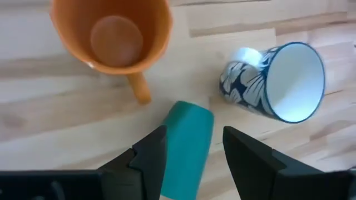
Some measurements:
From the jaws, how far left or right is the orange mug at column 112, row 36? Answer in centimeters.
Probably 9.2cm left.

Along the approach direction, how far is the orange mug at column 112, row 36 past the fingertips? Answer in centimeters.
About 13.4cm.

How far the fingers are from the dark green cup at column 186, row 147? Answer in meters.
Around 0.084m, I'd say.

